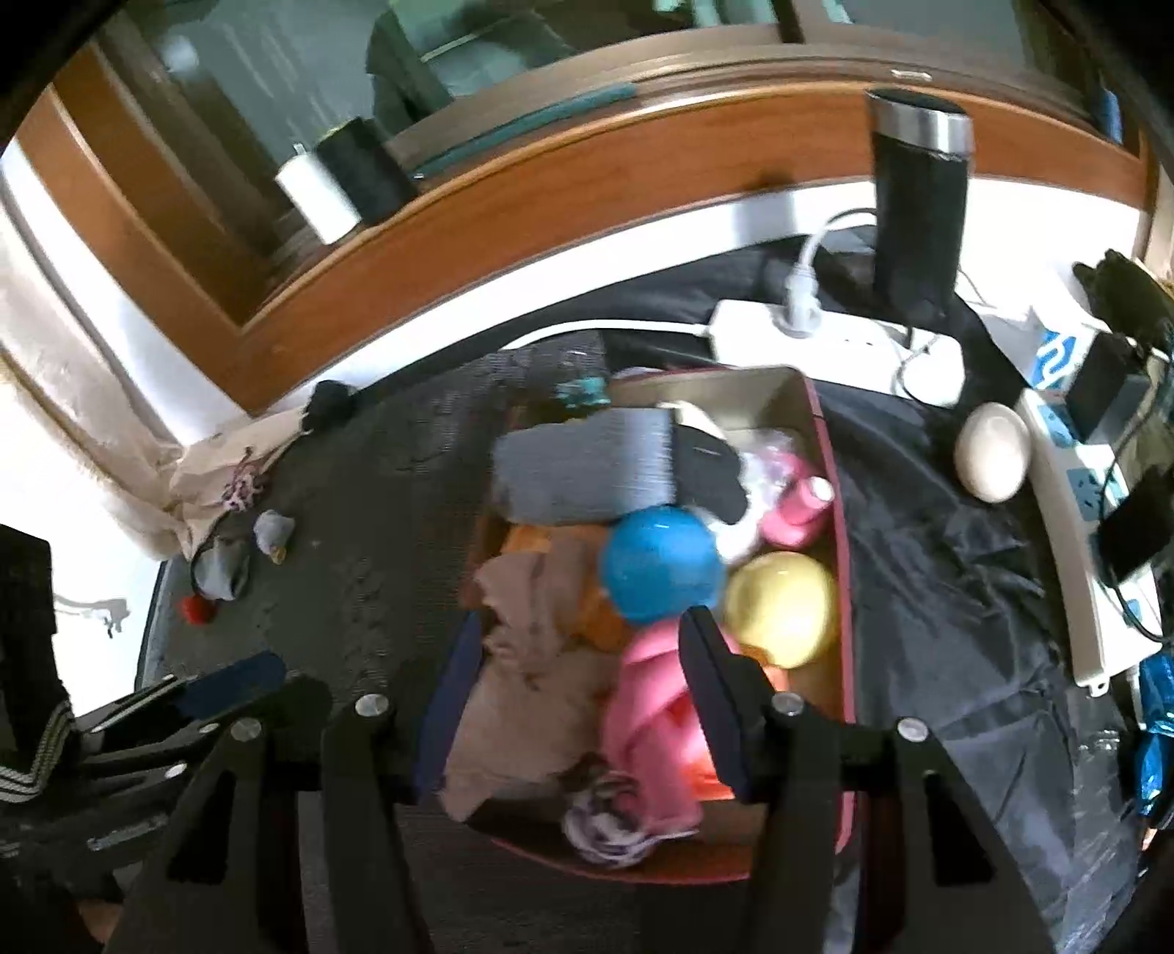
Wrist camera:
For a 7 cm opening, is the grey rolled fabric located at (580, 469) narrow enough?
Yes
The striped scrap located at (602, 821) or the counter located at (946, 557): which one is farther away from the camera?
I'd go with the counter.
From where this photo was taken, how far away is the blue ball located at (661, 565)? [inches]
Somewhere near 6.8 in.
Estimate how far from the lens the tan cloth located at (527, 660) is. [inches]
6.6 in or so.
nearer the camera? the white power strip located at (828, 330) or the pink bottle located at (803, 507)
The pink bottle, by the look of it.
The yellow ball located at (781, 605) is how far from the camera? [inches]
6.5 in or so.
